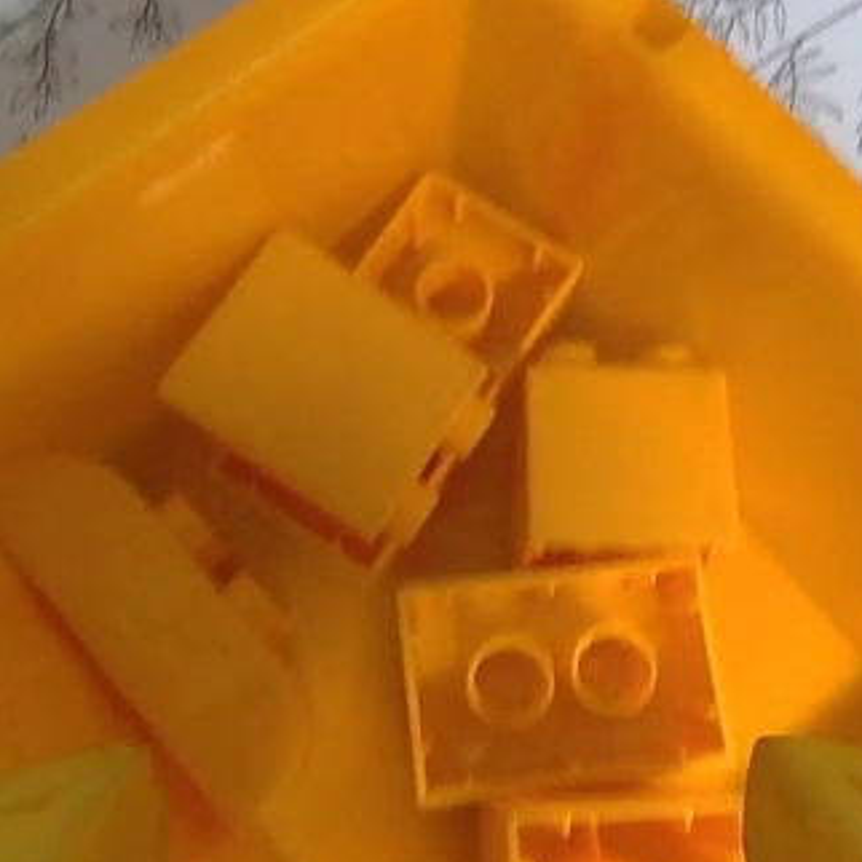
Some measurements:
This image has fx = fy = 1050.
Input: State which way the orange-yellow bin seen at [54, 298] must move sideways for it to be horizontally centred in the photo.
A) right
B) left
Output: A)
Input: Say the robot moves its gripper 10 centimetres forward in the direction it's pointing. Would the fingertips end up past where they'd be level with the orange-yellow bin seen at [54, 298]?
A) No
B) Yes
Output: B)
